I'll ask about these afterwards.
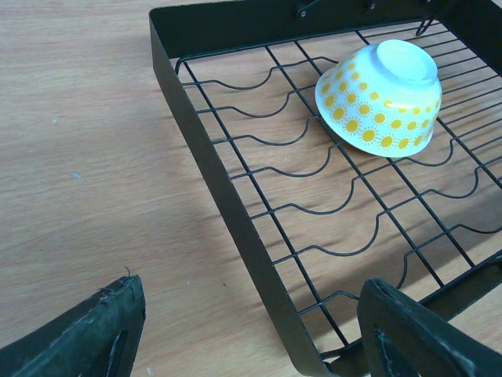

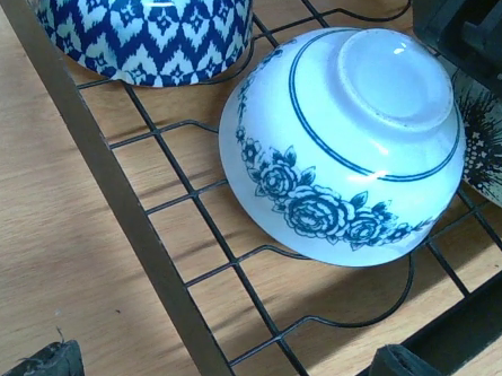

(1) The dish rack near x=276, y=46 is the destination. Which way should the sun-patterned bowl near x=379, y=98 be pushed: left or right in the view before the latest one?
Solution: left
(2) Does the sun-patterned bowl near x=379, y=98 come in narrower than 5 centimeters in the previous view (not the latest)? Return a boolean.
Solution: false
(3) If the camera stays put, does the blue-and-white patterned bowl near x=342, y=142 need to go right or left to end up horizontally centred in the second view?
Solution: left
